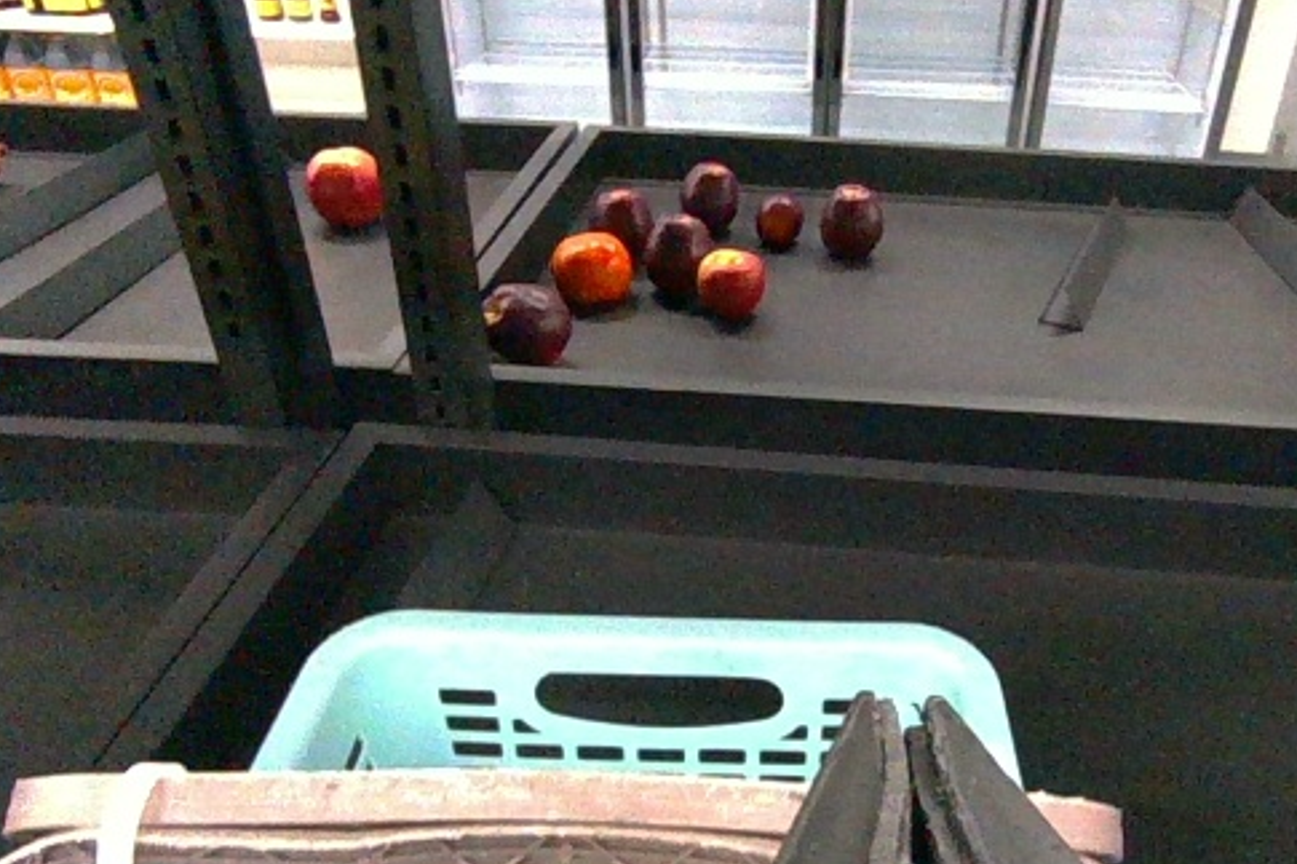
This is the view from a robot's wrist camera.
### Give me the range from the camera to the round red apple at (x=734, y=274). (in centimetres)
115.5

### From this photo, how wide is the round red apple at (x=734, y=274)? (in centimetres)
7.3

